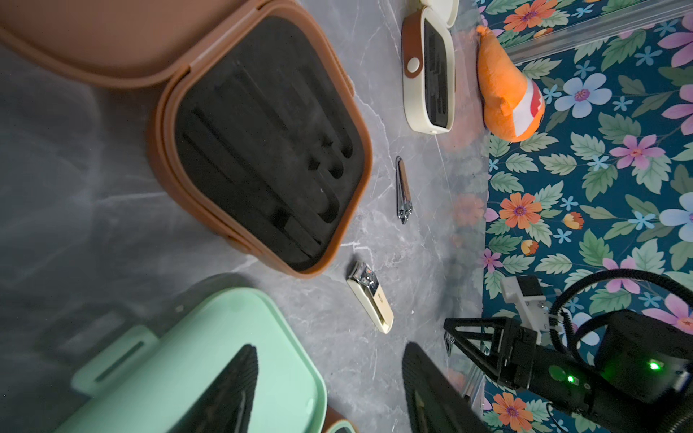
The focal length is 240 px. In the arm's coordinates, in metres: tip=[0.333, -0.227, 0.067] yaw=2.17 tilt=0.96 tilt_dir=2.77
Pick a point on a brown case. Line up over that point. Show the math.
Brown case: pixel (126, 44)
Going straight down, the gripper lands at: (261, 320)
Offset right in the picture ≈ -0.058 m
Offset up in the picture ≈ 0.099 m
Picture right, in the arm's axes = (cos(yaw), sin(yaw)) = (cos(2.17), sin(2.17)) = (-0.564, 0.826)
Picture up, in the arm's axes = (-sin(yaw), cos(yaw)) = (-0.826, -0.564)
Move = offset right × picture right + offset up × picture up = -0.058 × (-0.564, 0.826) + 0.099 × (-0.826, -0.564) = (-0.049, -0.104) m
Target = tip + move = (0.333, -0.227) + (-0.049, -0.104) = (0.284, -0.331) m
Length of the move = √((-0.049)² + (-0.104)²) = 0.115 m
Lined up already (within 0.02 m)? 0.115 ≥ 0.02, so no
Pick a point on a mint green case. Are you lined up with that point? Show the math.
Mint green case: pixel (145, 379)
Going straight down, the gripper lands at: (261, 320)
Offset right in the picture ≈ -0.049 m
Offset up in the picture ≈ -0.008 m
Picture right, in the arm's axes = (cos(yaw), sin(yaw)) = (cos(2.17), sin(2.17)) = (-0.564, 0.826)
Picture up, in the arm's axes = (-sin(yaw), cos(yaw)) = (-0.826, -0.564)
Move = offset right × picture right + offset up × picture up = -0.049 × (-0.564, 0.826) + (-0.008) × (-0.826, -0.564) = (0.034, -0.036) m
Target = tip + move = (0.333, -0.227) + (0.034, -0.036) = (0.367, -0.263) m
Length of the move = √(0.034² + (-0.036)²) = 0.050 m
Lined up (within 0.02 m)? 0.050 ≥ 0.02, so no
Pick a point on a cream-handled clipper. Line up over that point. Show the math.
Cream-handled clipper: pixel (362, 280)
Going straight down, the gripper lands at: (261, 320)
Offset right in the picture ≈ 0.081 m
Offset up in the picture ≈ 0.007 m
Picture right, in the arm's axes = (cos(yaw), sin(yaw)) = (cos(2.17), sin(2.17)) = (-0.564, 0.826)
Picture up, in the arm's axes = (-sin(yaw), cos(yaw)) = (-0.826, -0.564)
Move = offset right × picture right + offset up × picture up = 0.081 × (-0.564, 0.826) + 0.007 × (-0.826, -0.564) = (-0.051, 0.063) m
Target = tip + move = (0.333, -0.227) + (-0.051, 0.063) = (0.282, -0.164) m
Length of the move = √((-0.051)² + 0.063²) = 0.081 m
Lined up already (within 0.02 m)? 0.081 ≥ 0.02, so no
